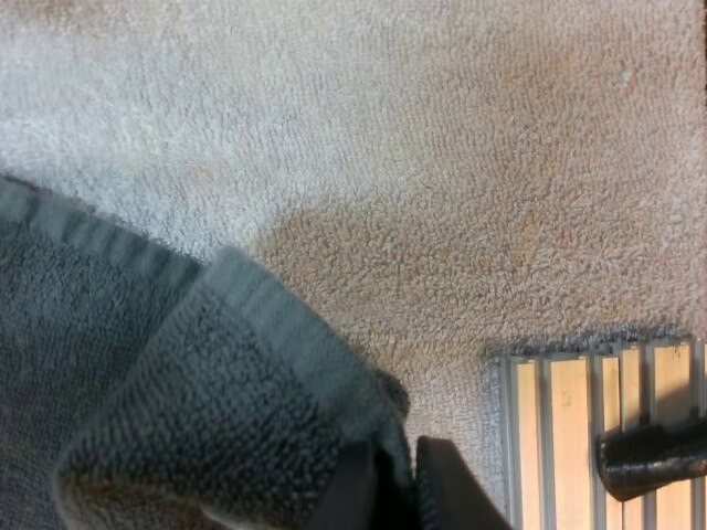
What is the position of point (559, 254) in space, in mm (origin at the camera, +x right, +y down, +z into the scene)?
(71, -8, 242)

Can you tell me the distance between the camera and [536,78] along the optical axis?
23.7 cm

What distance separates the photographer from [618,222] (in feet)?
0.797

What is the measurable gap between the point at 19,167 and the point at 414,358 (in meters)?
0.147

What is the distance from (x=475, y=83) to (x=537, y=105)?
2.3cm

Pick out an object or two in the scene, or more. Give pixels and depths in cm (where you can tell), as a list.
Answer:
- towel [167,398]
- dark clamp [653,455]: 23.1 cm

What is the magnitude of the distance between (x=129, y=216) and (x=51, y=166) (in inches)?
1.18

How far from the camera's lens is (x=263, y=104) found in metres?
0.228

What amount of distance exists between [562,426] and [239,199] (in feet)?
0.448

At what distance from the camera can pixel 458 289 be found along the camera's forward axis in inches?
9.45

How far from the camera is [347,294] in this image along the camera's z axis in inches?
9.32

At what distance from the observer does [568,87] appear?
0.783 feet

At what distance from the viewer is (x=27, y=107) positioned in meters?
0.221

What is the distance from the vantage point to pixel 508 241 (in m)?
0.240

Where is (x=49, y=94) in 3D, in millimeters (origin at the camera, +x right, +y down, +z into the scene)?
(-102, -59, 221)
